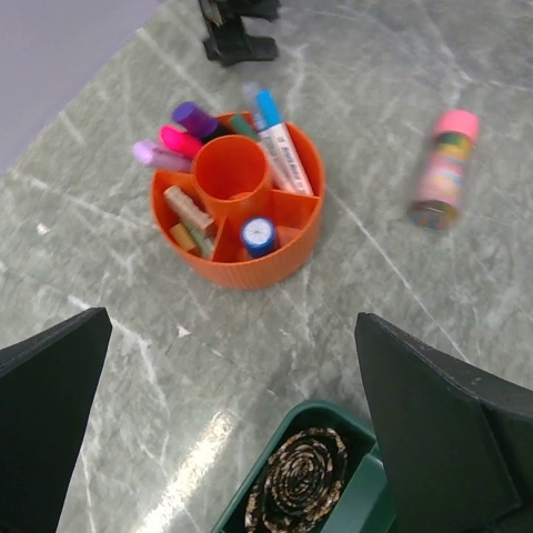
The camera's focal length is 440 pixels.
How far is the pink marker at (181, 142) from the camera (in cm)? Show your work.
Actual size: about 3.6 cm
Edge pixels: (158, 131), (197, 150)
Size in pixels = sqrt((197 - 158)^2 + (150 - 131)^2) = 43 px
Distance from the camera = focal length * actual size / size in pixels = 440 * 3.6 / 43 = 36.8 cm
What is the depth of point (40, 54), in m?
0.468
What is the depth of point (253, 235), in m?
0.350
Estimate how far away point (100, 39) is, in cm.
52.1
